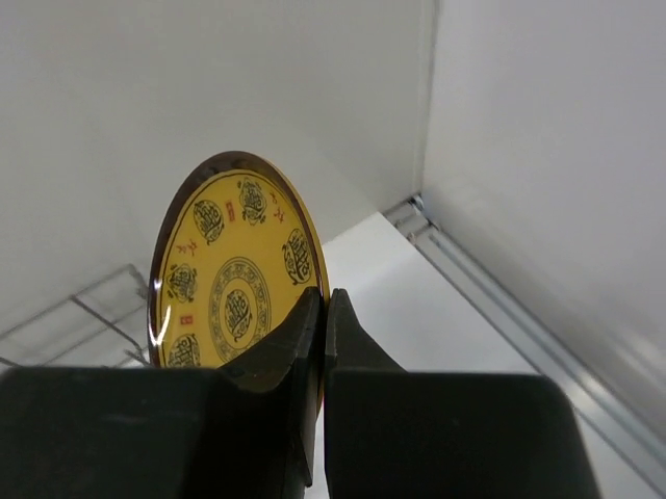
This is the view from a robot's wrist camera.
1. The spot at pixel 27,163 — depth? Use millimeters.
approx. 294 millimeters
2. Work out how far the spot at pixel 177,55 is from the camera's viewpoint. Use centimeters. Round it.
approx. 30 centimeters
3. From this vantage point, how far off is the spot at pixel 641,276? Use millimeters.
approx. 361 millimeters
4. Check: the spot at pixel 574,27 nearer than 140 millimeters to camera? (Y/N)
N
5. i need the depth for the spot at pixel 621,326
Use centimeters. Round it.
approx. 41 centimeters
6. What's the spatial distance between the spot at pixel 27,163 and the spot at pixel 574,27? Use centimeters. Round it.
approx. 41 centimeters
